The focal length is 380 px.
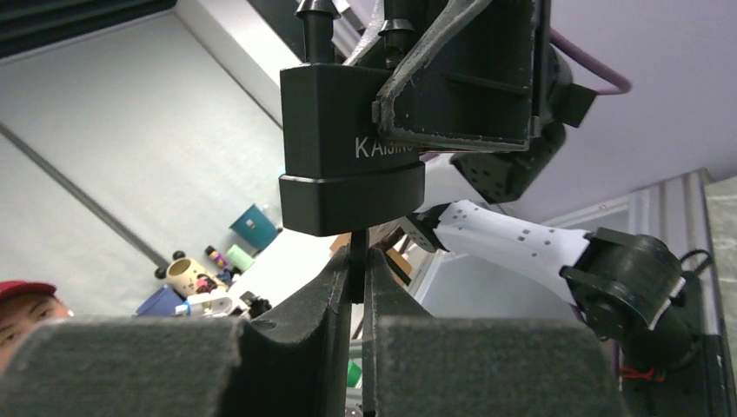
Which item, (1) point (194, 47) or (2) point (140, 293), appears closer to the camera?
(2) point (140, 293)

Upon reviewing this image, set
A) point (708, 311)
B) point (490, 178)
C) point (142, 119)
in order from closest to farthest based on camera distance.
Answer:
1. point (490, 178)
2. point (708, 311)
3. point (142, 119)

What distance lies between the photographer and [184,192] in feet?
8.711

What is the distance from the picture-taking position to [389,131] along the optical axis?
0.355 feet

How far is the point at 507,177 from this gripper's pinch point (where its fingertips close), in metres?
0.181

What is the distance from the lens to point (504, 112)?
152 millimetres

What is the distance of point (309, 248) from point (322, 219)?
2.700 metres

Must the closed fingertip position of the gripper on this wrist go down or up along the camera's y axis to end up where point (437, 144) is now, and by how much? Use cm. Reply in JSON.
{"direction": "up", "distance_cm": 4.0}

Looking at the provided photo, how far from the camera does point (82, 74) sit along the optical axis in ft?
8.364

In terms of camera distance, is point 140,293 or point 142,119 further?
point 142,119

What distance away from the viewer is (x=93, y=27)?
2.687 m

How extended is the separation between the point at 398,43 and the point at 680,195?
57.8 centimetres

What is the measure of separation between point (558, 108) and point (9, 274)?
2.735 meters

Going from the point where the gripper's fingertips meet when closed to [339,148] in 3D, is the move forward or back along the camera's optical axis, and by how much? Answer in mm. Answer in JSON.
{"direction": "back", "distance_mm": 45}

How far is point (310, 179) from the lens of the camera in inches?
4.08

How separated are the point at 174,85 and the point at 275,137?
2.844 ft

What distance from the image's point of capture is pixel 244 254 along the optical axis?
8.416 ft

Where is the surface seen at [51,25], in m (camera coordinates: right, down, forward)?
(-2.145, -1.201, 2.476)

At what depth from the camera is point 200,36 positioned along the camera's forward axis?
10.480 feet

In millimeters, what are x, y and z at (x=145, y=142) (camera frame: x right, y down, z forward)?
(-1611, -454, 2625)

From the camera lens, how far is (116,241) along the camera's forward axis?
7.587ft

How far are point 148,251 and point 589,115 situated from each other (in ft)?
8.460

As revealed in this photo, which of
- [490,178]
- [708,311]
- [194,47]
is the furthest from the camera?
[194,47]

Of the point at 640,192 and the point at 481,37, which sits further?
the point at 640,192

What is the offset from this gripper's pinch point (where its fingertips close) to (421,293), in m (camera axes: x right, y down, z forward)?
(0.110, 0.175, 0.694)

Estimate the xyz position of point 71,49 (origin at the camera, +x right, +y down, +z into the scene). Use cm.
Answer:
(-209.6, -108.8, 257.4)

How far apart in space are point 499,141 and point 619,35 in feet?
1.522
